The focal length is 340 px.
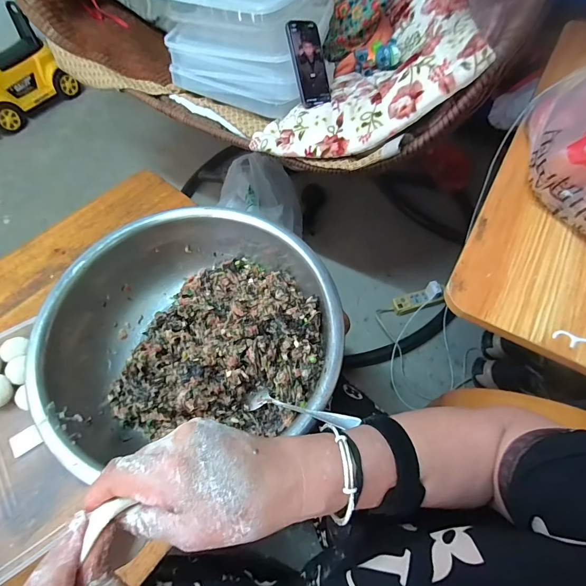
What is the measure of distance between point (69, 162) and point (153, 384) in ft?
5.40

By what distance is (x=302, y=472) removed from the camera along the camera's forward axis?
22.7 cm

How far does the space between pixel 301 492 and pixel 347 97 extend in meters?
0.74

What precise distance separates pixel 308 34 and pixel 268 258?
1.637 ft

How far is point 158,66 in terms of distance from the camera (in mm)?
926

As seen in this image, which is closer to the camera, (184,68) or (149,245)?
(149,245)

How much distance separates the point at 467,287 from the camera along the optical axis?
0.41m

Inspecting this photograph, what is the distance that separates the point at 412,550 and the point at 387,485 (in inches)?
2.35

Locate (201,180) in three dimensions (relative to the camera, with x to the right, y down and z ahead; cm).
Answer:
(-39.1, -48.2, 146.0)

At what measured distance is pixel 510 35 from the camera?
47.7 centimetres

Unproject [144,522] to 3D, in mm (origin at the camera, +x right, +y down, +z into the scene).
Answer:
(-91, 141, 209)

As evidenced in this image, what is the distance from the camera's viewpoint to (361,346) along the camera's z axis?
105.3 cm

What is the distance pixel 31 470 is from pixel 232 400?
1.010ft

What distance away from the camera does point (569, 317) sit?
0.39 m

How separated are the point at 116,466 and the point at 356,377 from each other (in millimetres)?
886

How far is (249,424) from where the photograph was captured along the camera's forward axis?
41.4cm

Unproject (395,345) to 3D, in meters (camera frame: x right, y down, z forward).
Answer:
(0.310, 0.159, 1.032)

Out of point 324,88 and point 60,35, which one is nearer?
point 324,88

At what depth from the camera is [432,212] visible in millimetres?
1402

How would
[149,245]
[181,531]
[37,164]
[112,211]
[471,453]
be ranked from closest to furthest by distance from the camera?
[181,531]
[471,453]
[149,245]
[112,211]
[37,164]

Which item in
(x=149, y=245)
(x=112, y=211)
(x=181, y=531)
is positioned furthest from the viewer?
(x=112, y=211)

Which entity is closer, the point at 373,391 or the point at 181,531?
the point at 181,531

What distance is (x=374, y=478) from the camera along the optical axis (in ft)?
0.80
